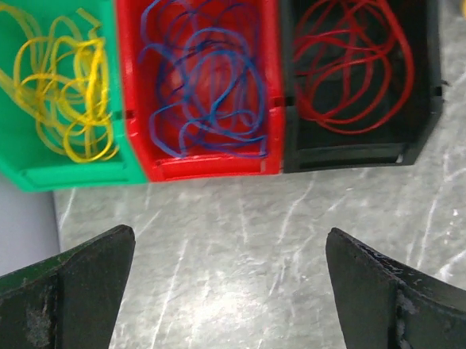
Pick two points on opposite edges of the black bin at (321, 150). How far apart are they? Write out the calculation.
True size ≈ 11.7 cm
Edge pixels: (284, 86), (441, 83)
Size in pixels = sqrt((441 - 284)^2 + (86 - 83)^2) = 157 px
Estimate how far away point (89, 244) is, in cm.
11.4
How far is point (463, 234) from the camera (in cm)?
34.2
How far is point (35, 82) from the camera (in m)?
0.289
